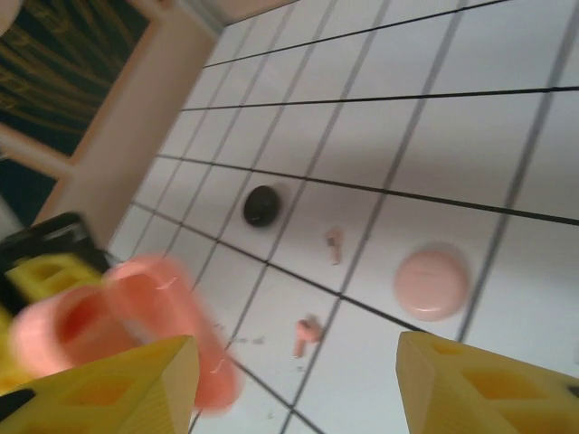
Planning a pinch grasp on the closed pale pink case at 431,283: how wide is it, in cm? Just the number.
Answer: 5.7
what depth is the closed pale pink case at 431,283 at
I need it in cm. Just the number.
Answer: 24.0
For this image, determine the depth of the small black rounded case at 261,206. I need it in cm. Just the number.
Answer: 39.2
